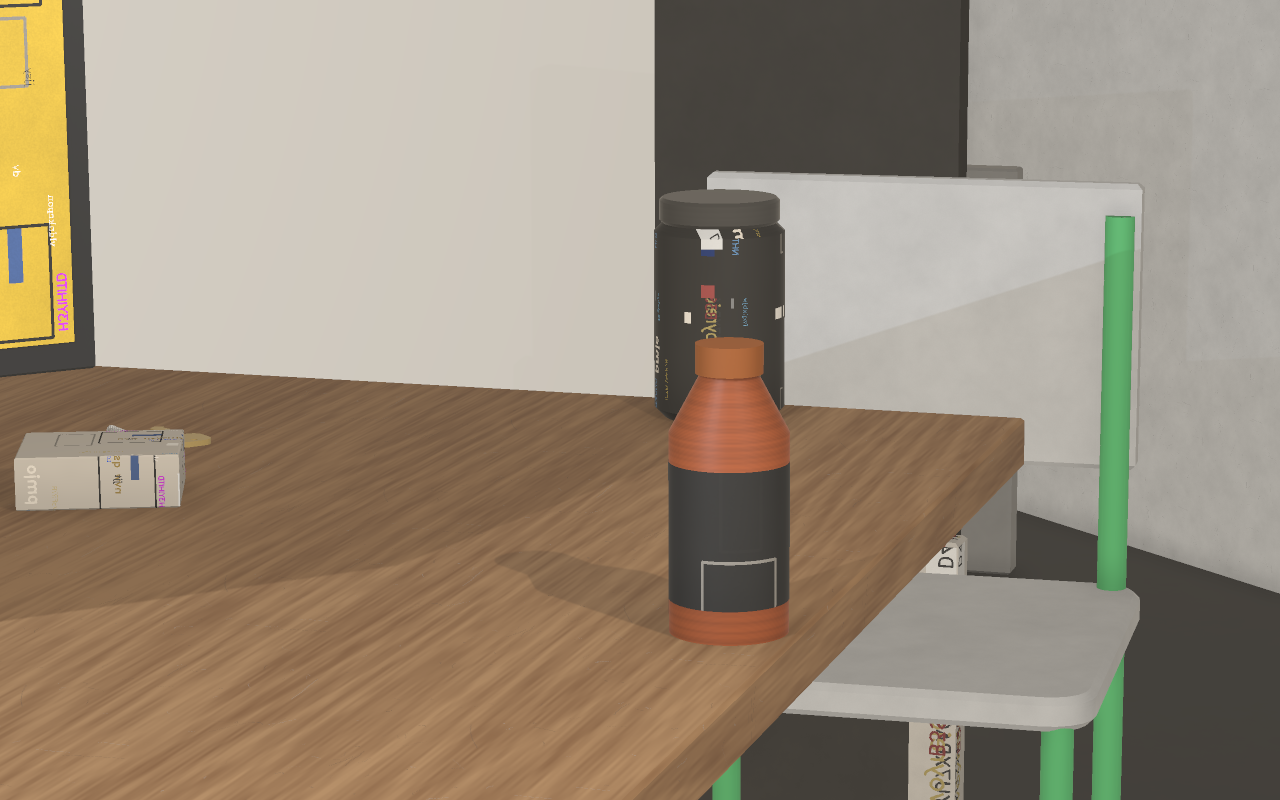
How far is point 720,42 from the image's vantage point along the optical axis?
3616 millimetres

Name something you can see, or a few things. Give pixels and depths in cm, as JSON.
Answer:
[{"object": "box", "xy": [100, 470], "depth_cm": 167.4}]

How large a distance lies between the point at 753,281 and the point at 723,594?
49.0cm

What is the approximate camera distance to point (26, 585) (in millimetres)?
1520

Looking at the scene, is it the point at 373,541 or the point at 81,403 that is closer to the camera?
the point at 373,541

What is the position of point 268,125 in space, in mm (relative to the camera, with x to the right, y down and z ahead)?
(-560, -414, 4903)

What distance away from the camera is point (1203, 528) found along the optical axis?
5099 mm

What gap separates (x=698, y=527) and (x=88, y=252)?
286 millimetres

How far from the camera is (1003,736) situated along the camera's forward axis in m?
4.227

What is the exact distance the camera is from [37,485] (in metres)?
1.672

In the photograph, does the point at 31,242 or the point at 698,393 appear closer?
the point at 31,242

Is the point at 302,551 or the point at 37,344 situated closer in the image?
the point at 37,344

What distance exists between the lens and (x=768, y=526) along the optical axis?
4.614ft

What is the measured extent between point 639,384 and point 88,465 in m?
3.647

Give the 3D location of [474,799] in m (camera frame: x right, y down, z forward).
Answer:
(-0.061, 0.147, 1.200)

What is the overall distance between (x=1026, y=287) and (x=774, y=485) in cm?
172.4

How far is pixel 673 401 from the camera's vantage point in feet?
6.205

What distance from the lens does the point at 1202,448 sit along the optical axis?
508.2cm
